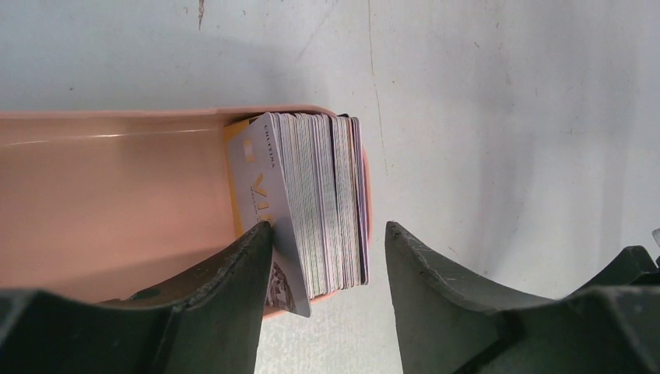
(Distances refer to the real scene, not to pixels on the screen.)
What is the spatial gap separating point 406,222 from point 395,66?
0.118m

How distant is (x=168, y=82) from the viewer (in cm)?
17.0

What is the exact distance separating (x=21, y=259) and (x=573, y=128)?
50.1 cm

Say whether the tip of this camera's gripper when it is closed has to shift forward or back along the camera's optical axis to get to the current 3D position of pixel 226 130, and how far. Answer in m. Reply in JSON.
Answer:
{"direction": "forward", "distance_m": 0.029}

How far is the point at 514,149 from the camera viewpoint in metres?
0.331

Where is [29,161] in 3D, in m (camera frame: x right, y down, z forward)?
(-0.131, -0.012, 0.143)

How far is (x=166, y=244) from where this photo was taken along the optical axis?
173mm

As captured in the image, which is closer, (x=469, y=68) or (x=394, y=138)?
(x=394, y=138)

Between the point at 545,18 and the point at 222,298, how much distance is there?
41.7 cm

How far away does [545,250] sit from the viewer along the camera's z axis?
1.245 ft

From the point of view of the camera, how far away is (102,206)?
0.158 metres

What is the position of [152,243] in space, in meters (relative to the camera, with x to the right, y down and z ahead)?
(-0.091, 0.028, 0.170)

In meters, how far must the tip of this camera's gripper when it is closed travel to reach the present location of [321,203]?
0.012

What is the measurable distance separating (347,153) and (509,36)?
258 mm

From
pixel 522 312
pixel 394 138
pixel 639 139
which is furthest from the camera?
pixel 639 139

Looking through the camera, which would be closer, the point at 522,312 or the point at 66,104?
the point at 522,312

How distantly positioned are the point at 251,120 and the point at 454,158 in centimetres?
19.7

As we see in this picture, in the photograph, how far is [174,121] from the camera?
6.57 inches

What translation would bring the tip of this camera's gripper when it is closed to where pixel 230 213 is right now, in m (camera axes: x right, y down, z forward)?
(-0.056, -0.004, 0.040)

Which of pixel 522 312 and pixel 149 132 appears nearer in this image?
pixel 522 312

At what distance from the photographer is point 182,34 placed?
17.2 centimetres

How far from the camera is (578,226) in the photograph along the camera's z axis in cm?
41.8

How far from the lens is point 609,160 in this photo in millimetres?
451

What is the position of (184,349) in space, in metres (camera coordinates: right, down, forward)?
(-0.027, 0.030, 0.061)

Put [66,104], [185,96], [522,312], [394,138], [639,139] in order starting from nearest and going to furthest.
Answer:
[522,312], [66,104], [185,96], [394,138], [639,139]

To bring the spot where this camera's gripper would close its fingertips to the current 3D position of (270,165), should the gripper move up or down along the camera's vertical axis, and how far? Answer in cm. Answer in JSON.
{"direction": "up", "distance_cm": 2.8}

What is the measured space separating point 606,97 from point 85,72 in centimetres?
55.4
